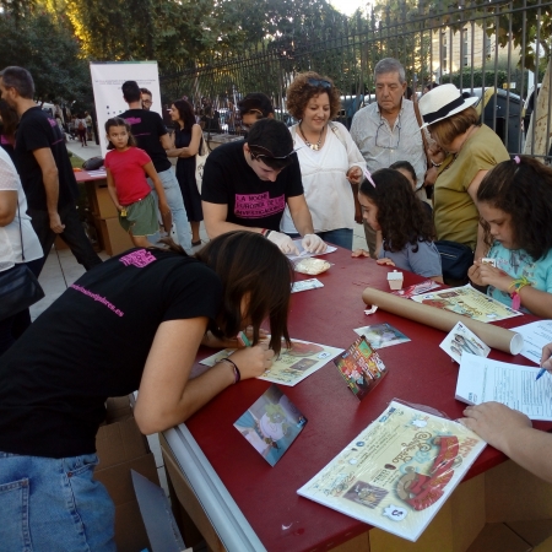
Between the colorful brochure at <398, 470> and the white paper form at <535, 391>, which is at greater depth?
white paper form

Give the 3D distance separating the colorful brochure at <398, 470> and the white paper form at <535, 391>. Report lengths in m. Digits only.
0.31

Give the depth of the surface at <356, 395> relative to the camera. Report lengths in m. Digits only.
1.24

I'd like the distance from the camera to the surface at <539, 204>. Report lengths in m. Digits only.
1.57

